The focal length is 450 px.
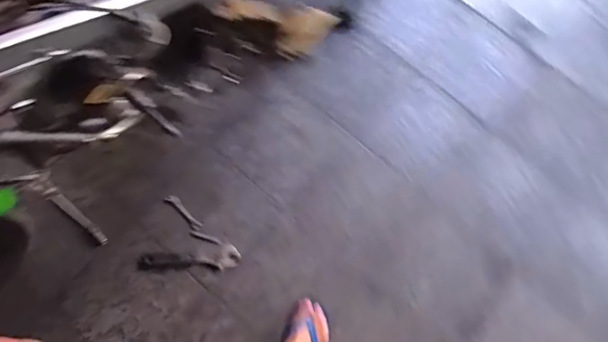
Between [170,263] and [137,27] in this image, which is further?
[170,263]

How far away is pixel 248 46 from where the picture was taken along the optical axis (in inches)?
36.82

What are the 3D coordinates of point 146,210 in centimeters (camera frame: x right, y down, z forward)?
(-43.9, 11.1, 125.3)

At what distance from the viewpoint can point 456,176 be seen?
134.0cm

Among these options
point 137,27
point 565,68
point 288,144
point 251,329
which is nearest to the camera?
point 137,27

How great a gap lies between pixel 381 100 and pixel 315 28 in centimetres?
29.6

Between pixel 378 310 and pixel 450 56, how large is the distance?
83.8cm

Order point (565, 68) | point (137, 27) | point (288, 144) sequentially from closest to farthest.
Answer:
point (137, 27) < point (288, 144) < point (565, 68)

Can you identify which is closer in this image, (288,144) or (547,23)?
(288,144)

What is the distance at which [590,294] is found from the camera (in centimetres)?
131.7

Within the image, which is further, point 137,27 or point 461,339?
point 461,339

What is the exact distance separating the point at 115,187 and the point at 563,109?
1380 millimetres

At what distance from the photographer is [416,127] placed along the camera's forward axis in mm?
1383

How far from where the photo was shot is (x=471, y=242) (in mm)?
1282

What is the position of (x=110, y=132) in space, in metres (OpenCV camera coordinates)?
(-0.418, -0.084, 0.973)

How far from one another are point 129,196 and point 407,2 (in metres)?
1.03

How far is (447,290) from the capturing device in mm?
1238

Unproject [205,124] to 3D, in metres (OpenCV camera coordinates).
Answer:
(-0.284, -0.134, 1.300)

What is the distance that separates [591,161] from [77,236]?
1505mm

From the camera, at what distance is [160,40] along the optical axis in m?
0.73

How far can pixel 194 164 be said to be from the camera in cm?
129.0

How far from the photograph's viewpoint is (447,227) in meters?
1.29

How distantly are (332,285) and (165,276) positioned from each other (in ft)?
1.48
